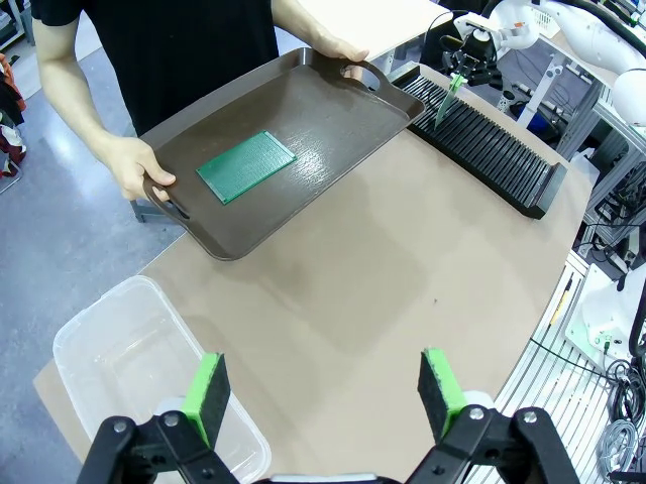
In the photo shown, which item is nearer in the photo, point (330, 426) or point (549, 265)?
point (330, 426)

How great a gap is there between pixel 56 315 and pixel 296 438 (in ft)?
4.841

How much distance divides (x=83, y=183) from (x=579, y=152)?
287.0 centimetres

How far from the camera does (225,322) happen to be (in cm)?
55.7

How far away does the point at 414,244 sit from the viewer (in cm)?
64.0

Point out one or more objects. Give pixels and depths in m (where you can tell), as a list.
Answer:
- brown tray (333, 132): 0.555 m
- clear plastic tub (112, 353)

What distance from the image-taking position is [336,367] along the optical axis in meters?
0.536

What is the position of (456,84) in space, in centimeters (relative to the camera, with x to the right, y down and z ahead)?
(29.0, -35.4, 70.1)

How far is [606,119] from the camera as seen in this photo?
114.3 cm

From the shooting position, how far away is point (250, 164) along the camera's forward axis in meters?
0.518

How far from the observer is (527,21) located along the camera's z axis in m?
0.657

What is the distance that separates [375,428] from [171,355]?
0.334 m

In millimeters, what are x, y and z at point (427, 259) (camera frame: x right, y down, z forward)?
(185, 21, 628)

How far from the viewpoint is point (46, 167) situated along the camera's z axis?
1.710m

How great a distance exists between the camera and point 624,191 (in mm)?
1576

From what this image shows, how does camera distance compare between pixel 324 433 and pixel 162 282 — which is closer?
pixel 324 433

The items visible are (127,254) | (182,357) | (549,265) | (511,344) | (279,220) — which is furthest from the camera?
(127,254)

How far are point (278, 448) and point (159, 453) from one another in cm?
45.4
